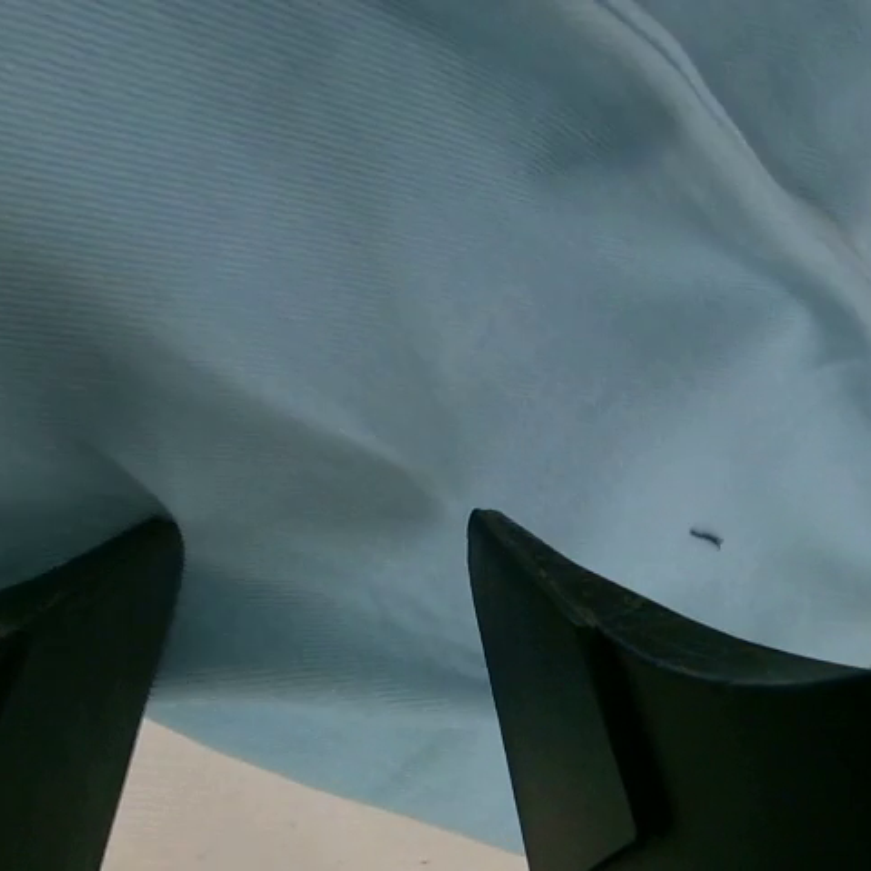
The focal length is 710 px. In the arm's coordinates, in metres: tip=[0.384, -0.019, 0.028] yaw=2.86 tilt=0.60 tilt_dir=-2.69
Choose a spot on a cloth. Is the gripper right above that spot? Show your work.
Cloth: at (351, 273)
Where the gripper would land: (296, 506)
Offset right in the image ≈ 0.013 m
Offset up in the image ≈ 0.049 m
Image right, in the arm's axes = (cos(yaw), sin(yaw)) = (cos(2.86), sin(2.86)) = (-0.961, 0.278)
Image up, in the arm's axes = (-sin(yaw), cos(yaw)) = (-0.278, -0.961)
Move = offset right * image right + offset up * image up = 0.013 * (-0.961, 0.278) + 0.049 * (-0.278, -0.961) = (-0.026, -0.043) m
Target = tip + move = (0.384, -0.019) + (-0.026, -0.043) = (0.358, -0.062) m
Length of the move = sqrt((-0.026)^2 + (-0.043)^2) = 0.050 m
Lined up (within 0.02 m)? 0.050 >= 0.02, so no
